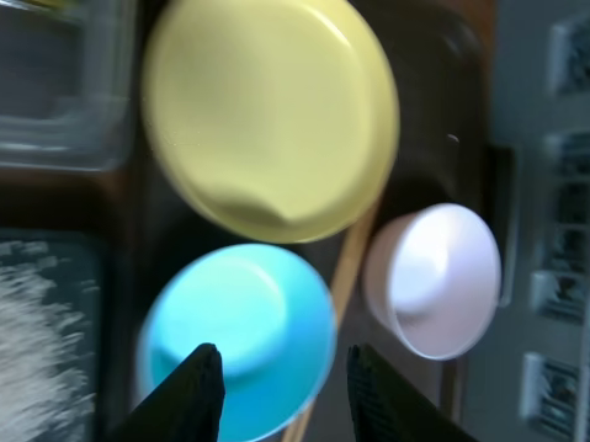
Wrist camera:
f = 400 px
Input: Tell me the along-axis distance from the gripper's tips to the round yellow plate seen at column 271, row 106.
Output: Approximately 22 centimeters.
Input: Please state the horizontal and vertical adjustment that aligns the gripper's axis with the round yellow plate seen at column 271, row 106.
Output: Move the gripper 1 centimeter left and 2 centimeters up.
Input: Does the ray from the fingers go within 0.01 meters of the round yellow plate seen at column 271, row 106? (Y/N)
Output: N
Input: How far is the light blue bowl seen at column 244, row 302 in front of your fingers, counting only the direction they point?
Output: Estimated 16 centimeters.
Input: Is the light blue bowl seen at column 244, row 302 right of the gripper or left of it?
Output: Left, judging by the image.
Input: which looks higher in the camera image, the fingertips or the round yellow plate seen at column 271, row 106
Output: In the camera image, the round yellow plate seen at column 271, row 106 appears higher than the fingertips.
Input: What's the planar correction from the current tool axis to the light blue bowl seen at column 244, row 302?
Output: In the gripper's frame, pointing the fingers straight at the light blue bowl seen at column 244, row 302 calls for a shift of 3 centimeters left and 10 centimeters down.
